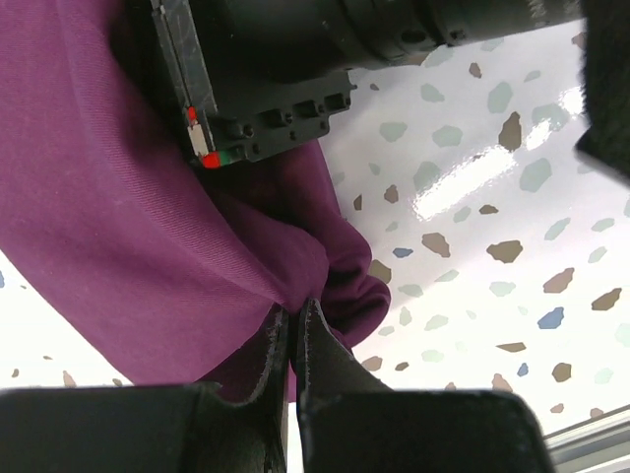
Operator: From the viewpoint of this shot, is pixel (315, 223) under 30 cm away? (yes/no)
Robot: yes
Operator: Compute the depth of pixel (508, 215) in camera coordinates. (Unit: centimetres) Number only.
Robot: 22.2
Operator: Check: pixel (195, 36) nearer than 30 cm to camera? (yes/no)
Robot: yes
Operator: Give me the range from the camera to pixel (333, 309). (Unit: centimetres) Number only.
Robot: 20.8
